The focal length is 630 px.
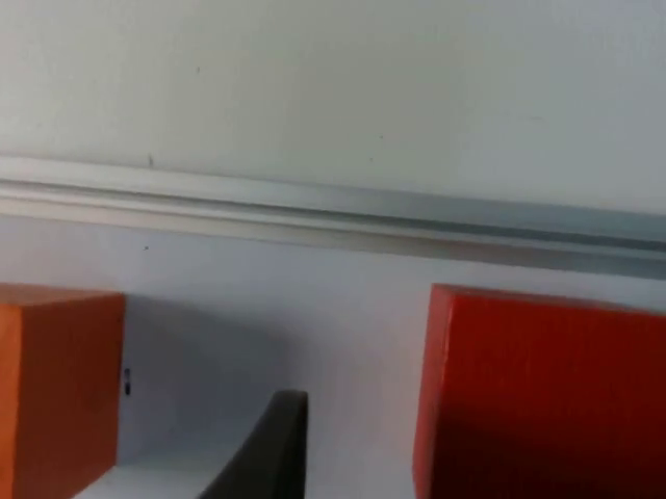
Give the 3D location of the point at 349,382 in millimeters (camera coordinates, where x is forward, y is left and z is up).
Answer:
(183, -5, -33)

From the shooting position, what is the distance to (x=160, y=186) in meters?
0.188

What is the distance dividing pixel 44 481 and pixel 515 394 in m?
0.109

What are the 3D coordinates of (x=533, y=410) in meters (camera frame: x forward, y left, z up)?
(0.126, -0.040, -0.028)

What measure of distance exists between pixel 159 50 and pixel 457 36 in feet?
0.291

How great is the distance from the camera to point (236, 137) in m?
0.191

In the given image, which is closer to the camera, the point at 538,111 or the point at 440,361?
the point at 440,361

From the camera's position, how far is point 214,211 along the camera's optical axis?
187 millimetres

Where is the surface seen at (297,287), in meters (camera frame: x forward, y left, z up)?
(0.185, 0.010, -0.006)

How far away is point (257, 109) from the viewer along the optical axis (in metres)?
0.191

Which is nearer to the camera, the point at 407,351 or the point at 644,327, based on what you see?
the point at 644,327

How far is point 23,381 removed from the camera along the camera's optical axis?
139 mm

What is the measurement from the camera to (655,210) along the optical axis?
0.176 metres

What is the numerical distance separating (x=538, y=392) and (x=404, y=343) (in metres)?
0.059

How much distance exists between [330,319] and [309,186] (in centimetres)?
3.9

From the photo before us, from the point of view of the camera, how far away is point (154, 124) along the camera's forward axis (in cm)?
19.4

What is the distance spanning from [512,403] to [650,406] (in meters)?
0.026

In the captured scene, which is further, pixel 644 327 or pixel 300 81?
pixel 300 81

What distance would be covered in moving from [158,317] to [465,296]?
9.9 cm

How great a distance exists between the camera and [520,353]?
126 mm

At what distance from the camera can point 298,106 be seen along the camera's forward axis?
7.46 inches
